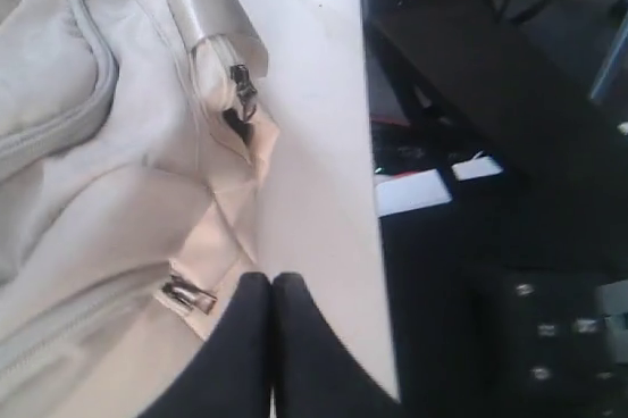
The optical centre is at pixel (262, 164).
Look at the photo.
What would the camera-frame (x right, y down, z forward) coordinates of the zip slider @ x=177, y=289 be, in mm, if you shifted the origin to the gripper's fingertips? -> (-49, 36, 187)
